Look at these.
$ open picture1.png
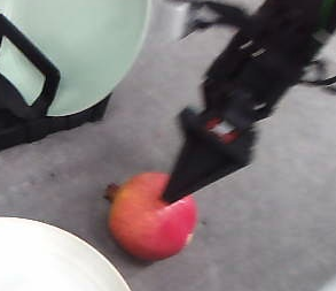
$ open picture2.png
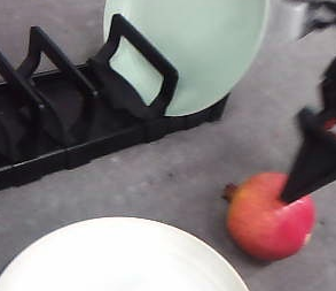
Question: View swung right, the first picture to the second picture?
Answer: no

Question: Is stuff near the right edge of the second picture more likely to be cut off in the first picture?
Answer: no

